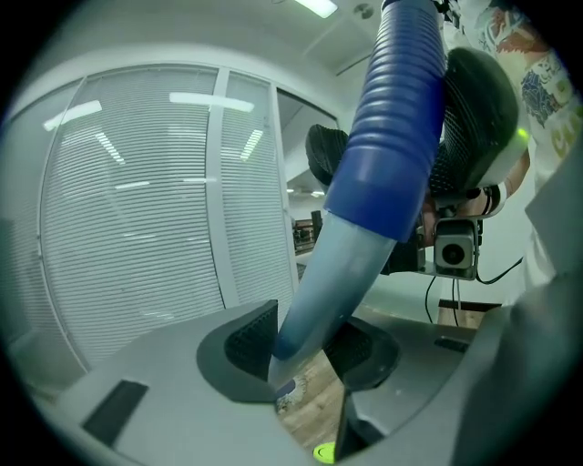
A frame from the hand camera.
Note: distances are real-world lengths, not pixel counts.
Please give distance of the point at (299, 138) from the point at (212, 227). About 287.3cm.
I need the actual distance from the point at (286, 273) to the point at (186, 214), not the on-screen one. About 79.3cm.
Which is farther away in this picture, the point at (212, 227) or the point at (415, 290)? The point at (415, 290).
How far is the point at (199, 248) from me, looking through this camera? About 69.8cm.
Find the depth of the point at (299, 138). About 267.5cm.
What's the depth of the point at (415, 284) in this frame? About 119.1cm.
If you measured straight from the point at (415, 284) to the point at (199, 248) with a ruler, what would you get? About 201.7cm.
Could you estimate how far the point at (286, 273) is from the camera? About 104.5cm.
